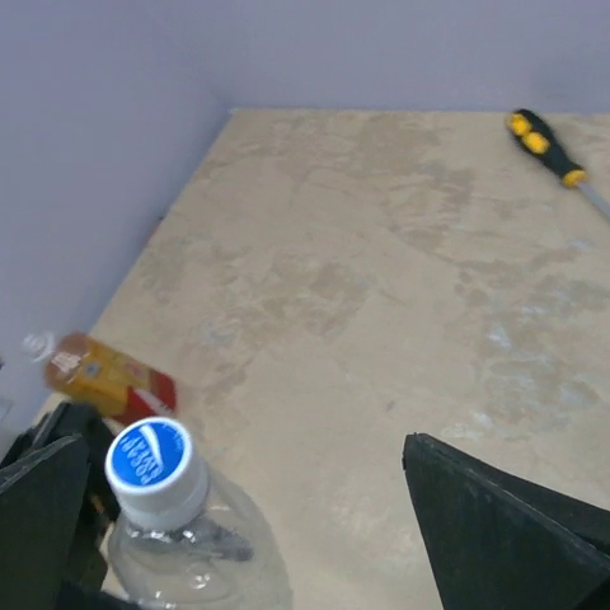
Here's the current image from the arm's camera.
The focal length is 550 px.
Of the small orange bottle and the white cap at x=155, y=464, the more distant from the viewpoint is the small orange bottle.
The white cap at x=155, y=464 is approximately 3 centimeters in width.
